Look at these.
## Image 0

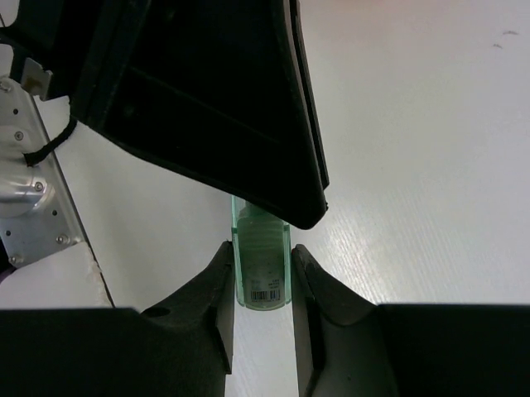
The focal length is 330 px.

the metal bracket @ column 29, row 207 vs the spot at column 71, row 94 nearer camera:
The spot at column 71, row 94.
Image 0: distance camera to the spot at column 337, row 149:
0.327 meters.
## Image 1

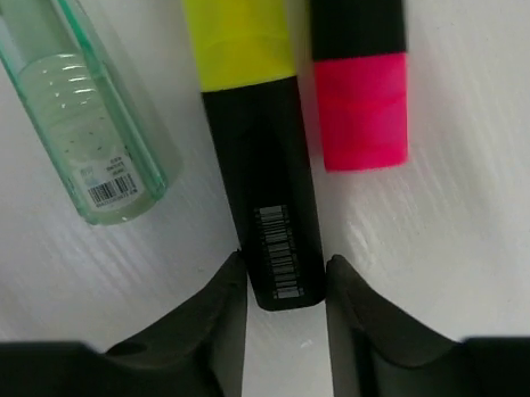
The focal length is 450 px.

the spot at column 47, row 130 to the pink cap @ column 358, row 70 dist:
0.086 meters.
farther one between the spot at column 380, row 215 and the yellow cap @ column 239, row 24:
The spot at column 380, row 215.
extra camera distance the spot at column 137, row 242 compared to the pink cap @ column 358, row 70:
0.028 meters.
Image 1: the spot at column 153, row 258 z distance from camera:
0.150 meters.
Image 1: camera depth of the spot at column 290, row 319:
0.158 meters.
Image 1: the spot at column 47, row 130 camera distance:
0.126 meters.
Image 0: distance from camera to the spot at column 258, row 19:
0.087 meters.
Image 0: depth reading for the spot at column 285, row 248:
0.135 meters.
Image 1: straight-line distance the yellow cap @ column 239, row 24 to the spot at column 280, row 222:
0.055 meters.
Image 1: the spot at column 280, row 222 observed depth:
0.131 meters.
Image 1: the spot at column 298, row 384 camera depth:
0.167 meters.
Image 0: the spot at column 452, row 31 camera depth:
0.313 meters.
